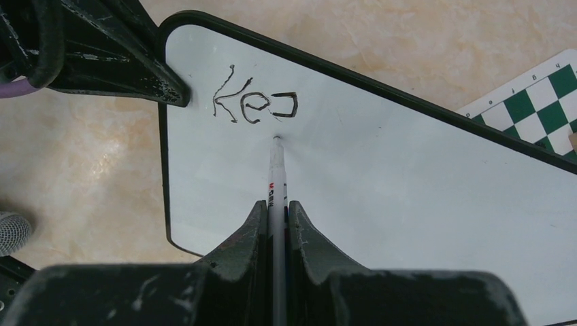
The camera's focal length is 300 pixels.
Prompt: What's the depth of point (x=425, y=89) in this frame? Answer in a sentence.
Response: It's about 398 millimetres away.

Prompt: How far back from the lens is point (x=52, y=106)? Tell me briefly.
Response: Estimated at 364 millimetres.

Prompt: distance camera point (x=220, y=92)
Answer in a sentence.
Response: Its depth is about 174 millimetres.

